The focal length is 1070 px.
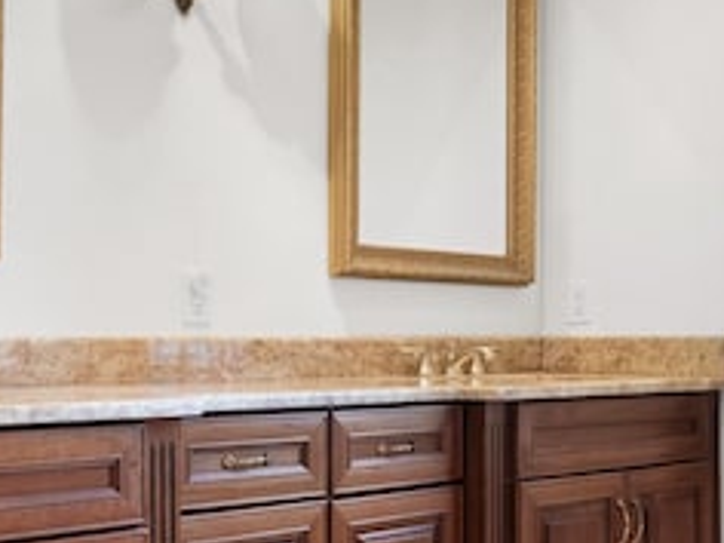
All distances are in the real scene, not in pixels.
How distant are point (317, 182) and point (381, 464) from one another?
870 millimetres

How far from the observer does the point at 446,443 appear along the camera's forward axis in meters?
2.34

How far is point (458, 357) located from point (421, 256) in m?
0.31

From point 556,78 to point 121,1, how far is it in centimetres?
153

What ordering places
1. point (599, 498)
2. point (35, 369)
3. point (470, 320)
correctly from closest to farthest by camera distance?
1. point (35, 369)
2. point (599, 498)
3. point (470, 320)

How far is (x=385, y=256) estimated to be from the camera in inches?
115

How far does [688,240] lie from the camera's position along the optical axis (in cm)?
314

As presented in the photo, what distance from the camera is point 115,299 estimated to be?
7.60ft

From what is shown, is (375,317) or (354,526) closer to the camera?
(354,526)

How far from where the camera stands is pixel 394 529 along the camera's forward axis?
2.22m

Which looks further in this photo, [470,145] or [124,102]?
[470,145]

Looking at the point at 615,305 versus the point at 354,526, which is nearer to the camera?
the point at 354,526

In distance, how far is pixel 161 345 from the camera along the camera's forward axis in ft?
7.80

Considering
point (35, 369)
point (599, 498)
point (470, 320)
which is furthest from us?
point (470, 320)

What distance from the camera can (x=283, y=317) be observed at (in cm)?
268

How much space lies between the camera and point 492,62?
3.30 meters

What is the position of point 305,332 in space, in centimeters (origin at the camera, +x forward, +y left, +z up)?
(272, 15, -16)

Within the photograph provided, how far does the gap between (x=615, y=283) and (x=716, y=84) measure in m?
0.60

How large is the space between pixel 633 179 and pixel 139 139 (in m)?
1.53

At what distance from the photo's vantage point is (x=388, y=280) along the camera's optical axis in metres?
2.96

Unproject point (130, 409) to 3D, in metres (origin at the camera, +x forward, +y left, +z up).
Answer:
(1.68, 0.37, -0.22)

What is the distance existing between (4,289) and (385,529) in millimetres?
924

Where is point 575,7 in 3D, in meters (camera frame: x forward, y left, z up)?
(3.42, -0.61, 0.78)
